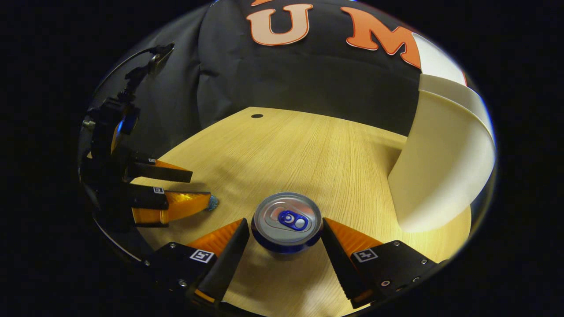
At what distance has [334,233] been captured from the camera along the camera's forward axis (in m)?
0.108

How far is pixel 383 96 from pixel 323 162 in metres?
0.433

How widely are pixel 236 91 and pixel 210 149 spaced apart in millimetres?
427

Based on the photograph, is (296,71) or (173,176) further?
(296,71)

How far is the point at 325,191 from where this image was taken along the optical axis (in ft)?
0.822

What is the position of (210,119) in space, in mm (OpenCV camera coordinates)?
(-357, -238, 606)

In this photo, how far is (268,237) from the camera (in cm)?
10.5

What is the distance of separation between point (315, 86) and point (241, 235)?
0.608m

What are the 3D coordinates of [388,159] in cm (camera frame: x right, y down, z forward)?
(30.8, -1.1, 33.1)

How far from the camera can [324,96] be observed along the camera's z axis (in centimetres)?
52.3

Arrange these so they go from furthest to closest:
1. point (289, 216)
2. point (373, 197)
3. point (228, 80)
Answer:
point (228, 80)
point (373, 197)
point (289, 216)

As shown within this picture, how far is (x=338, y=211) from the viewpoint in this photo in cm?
21.3

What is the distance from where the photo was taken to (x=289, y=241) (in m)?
0.103

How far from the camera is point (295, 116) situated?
57.4 cm

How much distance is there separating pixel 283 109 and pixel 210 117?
1.198ft

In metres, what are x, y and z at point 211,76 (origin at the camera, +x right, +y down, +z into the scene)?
(-0.336, -0.460, 0.487)

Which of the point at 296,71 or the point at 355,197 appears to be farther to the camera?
the point at 296,71

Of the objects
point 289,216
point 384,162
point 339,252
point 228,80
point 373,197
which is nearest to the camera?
point 339,252

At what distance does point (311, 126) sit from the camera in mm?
490

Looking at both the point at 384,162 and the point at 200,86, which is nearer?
the point at 384,162

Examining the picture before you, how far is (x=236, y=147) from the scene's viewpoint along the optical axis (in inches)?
14.53

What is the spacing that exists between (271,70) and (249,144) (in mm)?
423

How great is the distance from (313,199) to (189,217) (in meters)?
0.223
